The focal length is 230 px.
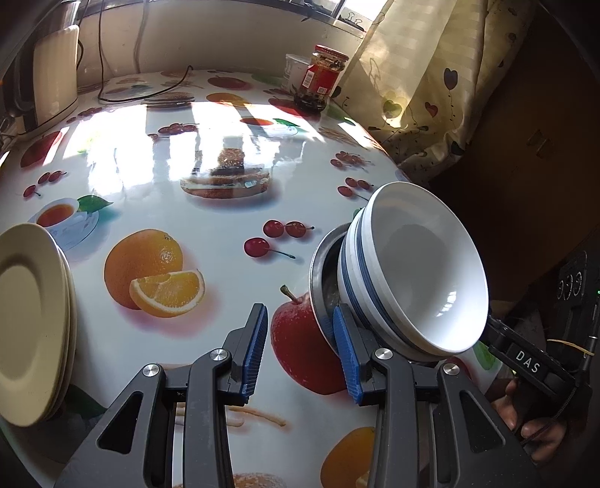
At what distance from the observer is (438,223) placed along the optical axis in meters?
0.150

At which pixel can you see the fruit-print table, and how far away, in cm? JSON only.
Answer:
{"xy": [210, 225], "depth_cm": 17.8}

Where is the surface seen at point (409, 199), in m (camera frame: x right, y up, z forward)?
(0.078, 0.037, 0.146)

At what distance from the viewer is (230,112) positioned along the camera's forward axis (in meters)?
0.292

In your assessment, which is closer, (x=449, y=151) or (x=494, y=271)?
(x=449, y=151)

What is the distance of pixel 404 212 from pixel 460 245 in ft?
0.177

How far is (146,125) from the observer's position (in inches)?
8.59

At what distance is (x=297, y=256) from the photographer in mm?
191

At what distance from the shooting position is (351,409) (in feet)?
0.443

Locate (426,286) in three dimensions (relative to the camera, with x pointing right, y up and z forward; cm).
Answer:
(9.5, -2.6, 15.0)

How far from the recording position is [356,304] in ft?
0.350

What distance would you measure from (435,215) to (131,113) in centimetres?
39.4

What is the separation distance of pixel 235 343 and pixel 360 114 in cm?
61.1

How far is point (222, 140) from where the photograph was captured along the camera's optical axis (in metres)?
0.244

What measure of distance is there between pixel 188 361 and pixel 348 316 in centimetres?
10.0

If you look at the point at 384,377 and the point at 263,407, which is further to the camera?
the point at 263,407

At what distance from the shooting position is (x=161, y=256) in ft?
0.486

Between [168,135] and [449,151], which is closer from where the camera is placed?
[168,135]
